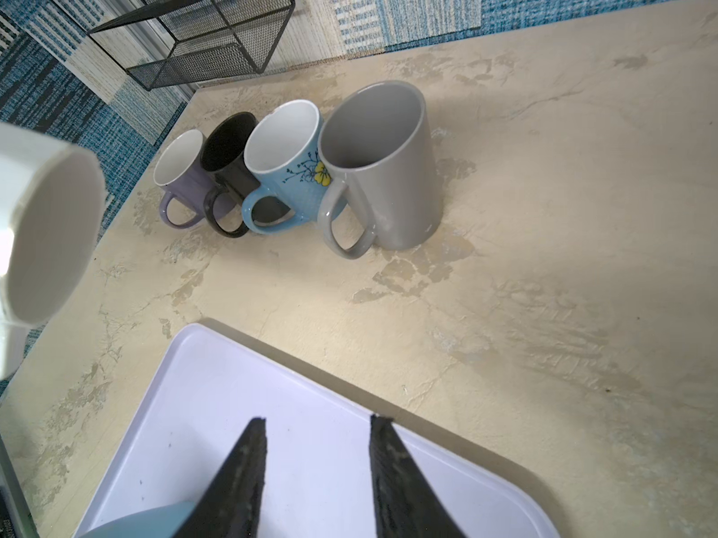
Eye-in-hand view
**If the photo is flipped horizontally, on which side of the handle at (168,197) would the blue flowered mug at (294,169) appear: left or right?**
left

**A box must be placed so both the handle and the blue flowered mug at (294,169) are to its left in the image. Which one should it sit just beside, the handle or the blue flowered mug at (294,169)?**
the blue flowered mug

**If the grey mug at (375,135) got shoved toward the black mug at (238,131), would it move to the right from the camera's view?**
no

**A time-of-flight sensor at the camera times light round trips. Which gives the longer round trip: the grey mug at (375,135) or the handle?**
the handle

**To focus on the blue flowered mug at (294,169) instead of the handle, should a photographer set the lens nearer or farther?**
nearer

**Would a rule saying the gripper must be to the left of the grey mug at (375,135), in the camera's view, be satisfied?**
yes

